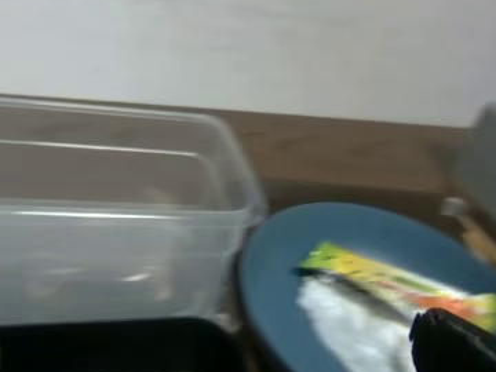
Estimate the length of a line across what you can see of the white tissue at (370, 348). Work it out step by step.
Physical size ≈ 5.1 cm
Endpoints: (346, 370), (403, 320)
Size in pixels = √((403 - 346)² + (370 - 320)²) = 76 px
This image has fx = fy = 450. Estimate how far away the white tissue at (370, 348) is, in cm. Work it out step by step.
Distance from the camera = focal length × physical size / size in pixels = 450 × 5.1 / 76 = 30.2 cm
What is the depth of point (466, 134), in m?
0.706
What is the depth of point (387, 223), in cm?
37.6
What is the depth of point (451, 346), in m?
0.079
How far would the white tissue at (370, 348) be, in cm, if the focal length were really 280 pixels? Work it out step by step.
Distance from the camera = focal length × physical size / size in pixels = 280 × 5.1 / 76 = 18.8 cm
